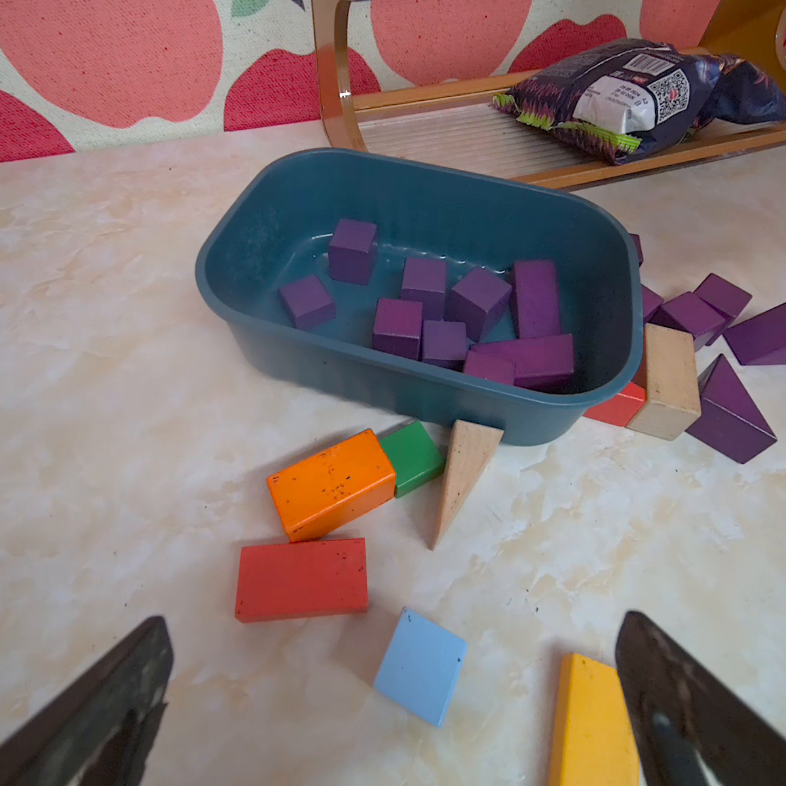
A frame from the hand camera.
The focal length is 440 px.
Q: If the long tan block at (x=669, y=411) is to end up where the light-blue block at (x=420, y=669) is now, must it go right or left in the camera view?
A: left
Q: If someone said the camera shows the long tan block at (x=669, y=411) on the gripper's left, would you agree or disagree?
A: disagree
